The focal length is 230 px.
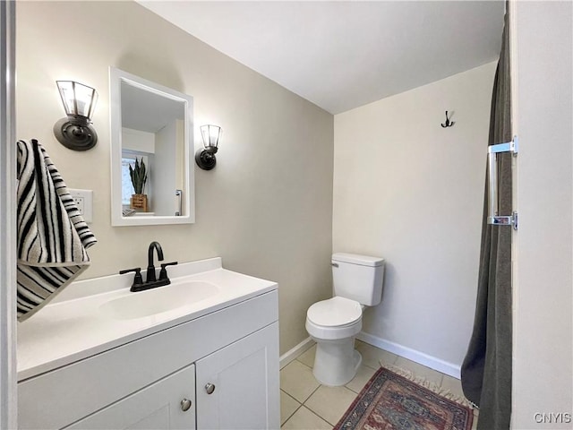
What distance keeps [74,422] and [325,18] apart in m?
1.79

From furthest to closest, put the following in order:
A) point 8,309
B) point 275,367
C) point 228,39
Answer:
point 228,39
point 275,367
point 8,309

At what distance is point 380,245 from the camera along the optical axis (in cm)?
202

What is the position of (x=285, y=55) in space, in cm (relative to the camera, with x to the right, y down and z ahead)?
(-1, -100, 147)

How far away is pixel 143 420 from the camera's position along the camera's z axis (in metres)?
0.70

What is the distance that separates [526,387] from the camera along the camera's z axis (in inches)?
18.9

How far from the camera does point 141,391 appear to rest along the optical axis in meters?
0.69

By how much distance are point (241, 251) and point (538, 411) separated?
135 cm

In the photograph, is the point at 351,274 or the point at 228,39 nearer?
the point at 228,39

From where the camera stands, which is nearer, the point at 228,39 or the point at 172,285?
the point at 172,285

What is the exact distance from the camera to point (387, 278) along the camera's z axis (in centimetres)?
199

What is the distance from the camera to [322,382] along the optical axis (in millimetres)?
1629

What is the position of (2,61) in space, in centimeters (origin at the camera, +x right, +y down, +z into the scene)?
(-33, -18, 27)

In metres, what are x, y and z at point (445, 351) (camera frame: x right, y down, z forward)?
(1.18, 1.01, 1.73)

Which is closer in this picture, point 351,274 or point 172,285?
point 172,285

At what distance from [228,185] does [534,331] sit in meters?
1.39

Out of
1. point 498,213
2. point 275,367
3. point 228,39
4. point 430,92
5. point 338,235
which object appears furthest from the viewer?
point 338,235

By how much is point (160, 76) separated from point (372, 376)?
2.32 metres

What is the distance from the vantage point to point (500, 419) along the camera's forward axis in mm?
818

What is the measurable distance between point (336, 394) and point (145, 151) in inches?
72.9

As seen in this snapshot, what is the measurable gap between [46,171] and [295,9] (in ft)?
4.05

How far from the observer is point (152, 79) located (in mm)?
1175

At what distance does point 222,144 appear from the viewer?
144cm
